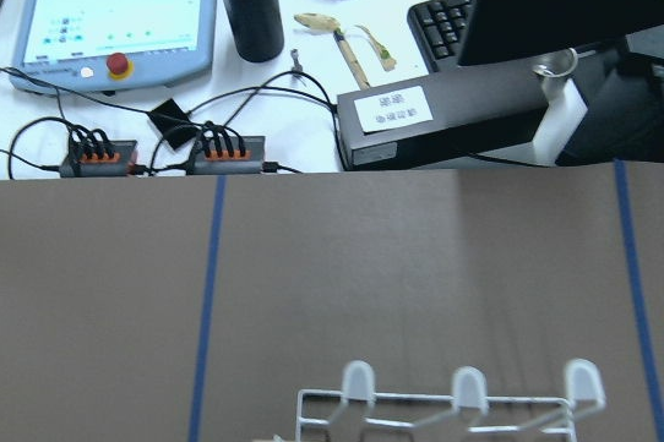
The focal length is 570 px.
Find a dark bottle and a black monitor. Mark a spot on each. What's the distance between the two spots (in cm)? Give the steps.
Dark bottle: pixel (254, 11), depth ≈ 73.0 cm
Black monitor: pixel (512, 26), depth ≈ 53.5 cm
Gap across the image ≈ 27.3 cm
Depth gap = 73.0 - 53.5 = 19.5 cm
Straight-line distance = √(gap across the image² + depth gap²) = √(27.3² + 19.5²) = 33.5 cm
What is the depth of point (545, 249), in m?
0.54
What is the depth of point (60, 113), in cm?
80.8
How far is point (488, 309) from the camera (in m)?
0.52
